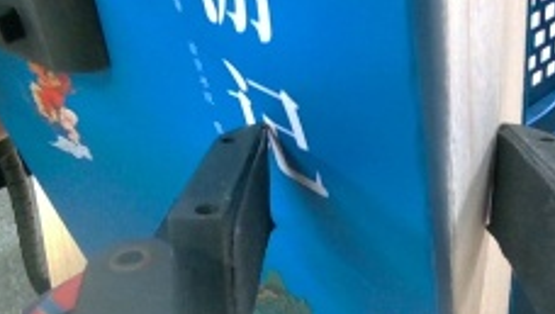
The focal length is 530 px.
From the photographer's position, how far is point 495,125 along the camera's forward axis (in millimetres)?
82

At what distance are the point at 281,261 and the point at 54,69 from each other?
0.071m

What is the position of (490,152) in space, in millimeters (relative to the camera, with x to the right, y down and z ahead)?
(35, -1, 83)

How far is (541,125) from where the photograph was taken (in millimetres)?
274

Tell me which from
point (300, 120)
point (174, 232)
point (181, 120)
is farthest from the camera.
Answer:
point (181, 120)

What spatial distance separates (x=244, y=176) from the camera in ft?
0.257

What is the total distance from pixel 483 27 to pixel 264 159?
0.135 ft

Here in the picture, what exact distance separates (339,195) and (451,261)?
0.078 ft

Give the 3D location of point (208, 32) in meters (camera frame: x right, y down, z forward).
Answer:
(-0.013, -0.024, 0.102)

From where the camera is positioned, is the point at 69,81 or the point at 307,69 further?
the point at 69,81

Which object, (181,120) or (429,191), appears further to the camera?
(181,120)

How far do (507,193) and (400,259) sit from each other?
25 mm

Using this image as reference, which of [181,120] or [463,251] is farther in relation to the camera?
[181,120]

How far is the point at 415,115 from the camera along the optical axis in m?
0.077

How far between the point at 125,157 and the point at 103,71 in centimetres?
3.1

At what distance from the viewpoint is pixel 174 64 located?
0.382 feet

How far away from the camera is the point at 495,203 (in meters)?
0.088

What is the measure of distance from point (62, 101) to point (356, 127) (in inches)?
4.49

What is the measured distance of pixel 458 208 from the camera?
89mm

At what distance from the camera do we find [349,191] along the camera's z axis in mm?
98

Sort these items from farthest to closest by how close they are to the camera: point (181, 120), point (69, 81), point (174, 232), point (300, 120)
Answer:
point (69, 81) > point (181, 120) > point (300, 120) > point (174, 232)

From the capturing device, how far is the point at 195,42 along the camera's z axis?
10.6 cm

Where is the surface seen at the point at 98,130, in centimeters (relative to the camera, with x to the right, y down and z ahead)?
(-5.3, -0.8, 16.5)
